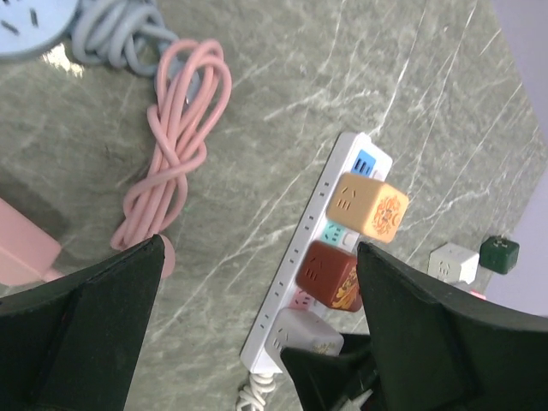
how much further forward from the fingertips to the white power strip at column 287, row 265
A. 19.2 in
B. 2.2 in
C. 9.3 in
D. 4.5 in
D.
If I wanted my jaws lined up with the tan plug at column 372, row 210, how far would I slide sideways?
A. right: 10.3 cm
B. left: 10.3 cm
A.
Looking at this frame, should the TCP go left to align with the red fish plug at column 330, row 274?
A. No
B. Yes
A.
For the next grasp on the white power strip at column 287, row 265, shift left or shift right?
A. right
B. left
A.
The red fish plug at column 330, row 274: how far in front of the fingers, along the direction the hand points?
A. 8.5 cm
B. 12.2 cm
A.
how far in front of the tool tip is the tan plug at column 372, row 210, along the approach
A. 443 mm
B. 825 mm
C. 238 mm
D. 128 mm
D.
